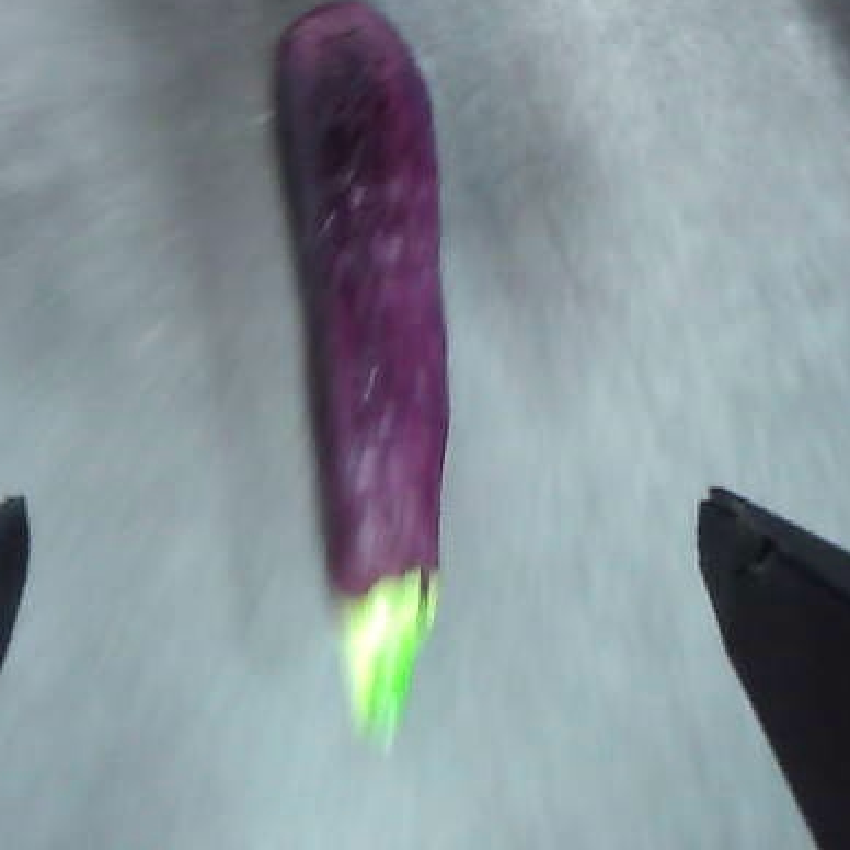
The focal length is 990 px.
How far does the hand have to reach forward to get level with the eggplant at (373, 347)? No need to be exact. 5 inches
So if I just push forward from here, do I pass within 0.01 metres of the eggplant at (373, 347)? Nope
